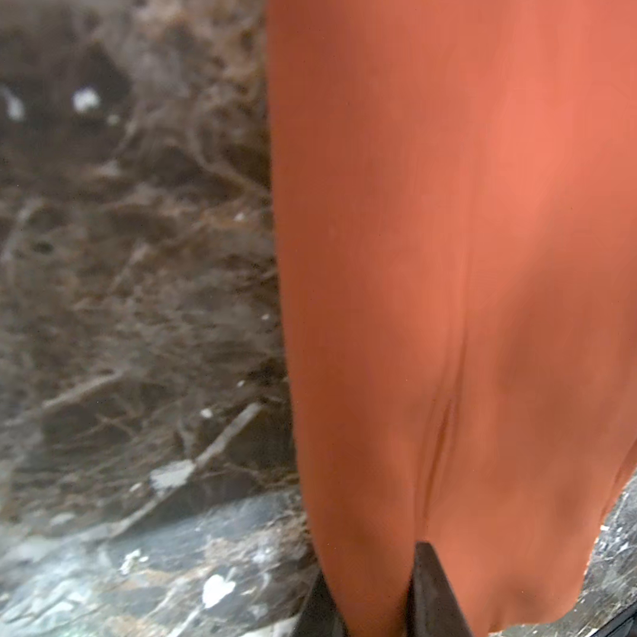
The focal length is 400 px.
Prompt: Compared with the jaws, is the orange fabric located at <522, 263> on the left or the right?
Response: Confirmed: right.

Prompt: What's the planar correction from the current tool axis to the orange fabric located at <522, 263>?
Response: Shift 3.6 cm right and 5.9 cm up.

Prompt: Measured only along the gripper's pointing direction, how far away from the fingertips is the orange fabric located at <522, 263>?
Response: Approx. 3.5 cm.

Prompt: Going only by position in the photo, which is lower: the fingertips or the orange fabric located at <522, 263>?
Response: The fingertips are lower in the photo.

